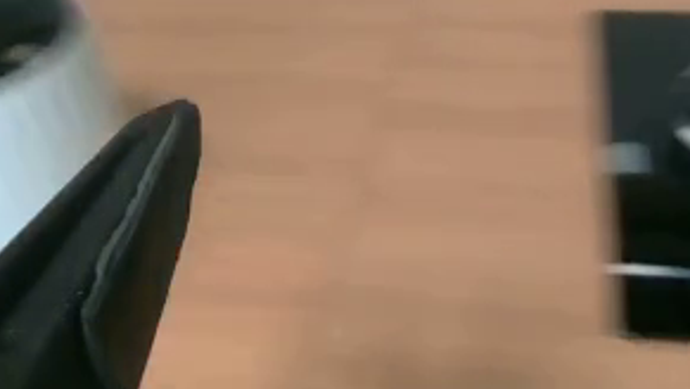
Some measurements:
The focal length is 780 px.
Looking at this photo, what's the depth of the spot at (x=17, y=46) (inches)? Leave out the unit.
17.1
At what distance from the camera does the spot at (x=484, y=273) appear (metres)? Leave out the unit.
0.529
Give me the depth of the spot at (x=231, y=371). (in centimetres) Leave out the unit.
49.2
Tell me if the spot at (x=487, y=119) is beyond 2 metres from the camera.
no
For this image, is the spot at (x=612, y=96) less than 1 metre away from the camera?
yes
